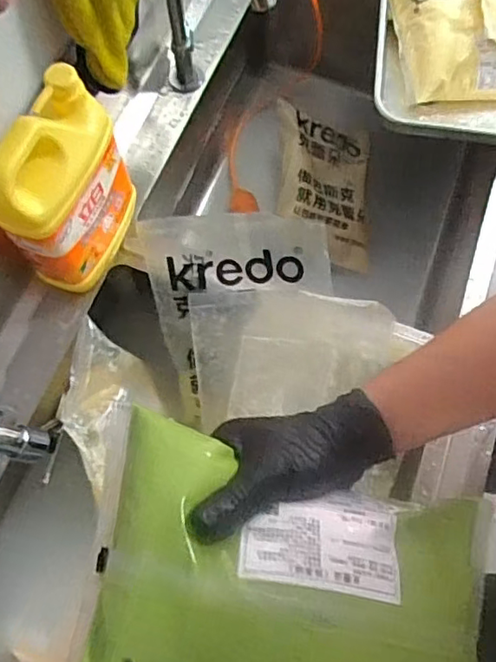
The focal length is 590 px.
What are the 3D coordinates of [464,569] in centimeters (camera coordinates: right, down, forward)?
(14.2, 15.5, 39.0)

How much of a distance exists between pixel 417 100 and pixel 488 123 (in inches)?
4.64

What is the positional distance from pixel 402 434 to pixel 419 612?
10.9 cm

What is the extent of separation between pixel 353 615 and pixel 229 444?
12.3 centimetres

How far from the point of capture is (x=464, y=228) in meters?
0.863

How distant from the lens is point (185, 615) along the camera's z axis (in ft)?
1.050

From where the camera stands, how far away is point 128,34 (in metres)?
0.642

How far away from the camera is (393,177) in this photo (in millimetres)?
962

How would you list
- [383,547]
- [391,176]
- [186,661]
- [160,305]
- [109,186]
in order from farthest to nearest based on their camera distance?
[391,176]
[160,305]
[109,186]
[383,547]
[186,661]

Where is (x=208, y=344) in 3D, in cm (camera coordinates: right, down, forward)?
(-4.0, 1.3, 60.2)

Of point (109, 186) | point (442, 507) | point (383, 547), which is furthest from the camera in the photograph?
point (109, 186)

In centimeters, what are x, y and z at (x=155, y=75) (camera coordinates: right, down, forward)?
(-12.4, -34.2, 76.9)

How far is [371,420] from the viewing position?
1.312 ft

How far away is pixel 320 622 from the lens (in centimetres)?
33.0

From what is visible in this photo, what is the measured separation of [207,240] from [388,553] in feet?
1.269

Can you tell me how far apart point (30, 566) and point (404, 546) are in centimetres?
45.6

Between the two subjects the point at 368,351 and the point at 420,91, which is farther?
the point at 420,91

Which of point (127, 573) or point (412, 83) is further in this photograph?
point (412, 83)

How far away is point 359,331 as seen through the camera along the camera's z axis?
59.2 centimetres

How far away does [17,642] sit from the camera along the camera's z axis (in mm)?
637

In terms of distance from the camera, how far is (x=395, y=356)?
24.02 inches

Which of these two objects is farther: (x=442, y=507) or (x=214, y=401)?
(x=214, y=401)

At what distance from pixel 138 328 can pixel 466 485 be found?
0.455 m
